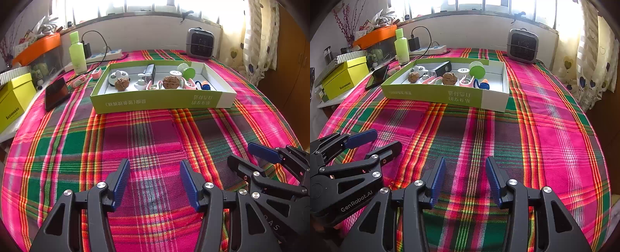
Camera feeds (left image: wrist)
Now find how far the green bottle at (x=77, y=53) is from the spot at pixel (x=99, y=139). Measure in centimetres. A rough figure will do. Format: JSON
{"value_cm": 32}
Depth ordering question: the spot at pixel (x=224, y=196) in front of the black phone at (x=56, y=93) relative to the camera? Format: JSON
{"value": true}
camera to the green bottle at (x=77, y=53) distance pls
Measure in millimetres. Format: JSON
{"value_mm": 254}
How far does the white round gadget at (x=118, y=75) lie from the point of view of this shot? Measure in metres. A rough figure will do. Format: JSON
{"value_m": 0.22}
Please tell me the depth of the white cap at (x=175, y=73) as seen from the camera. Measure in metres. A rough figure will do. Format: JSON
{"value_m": 0.23}
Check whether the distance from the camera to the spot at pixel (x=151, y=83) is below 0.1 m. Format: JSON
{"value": false}
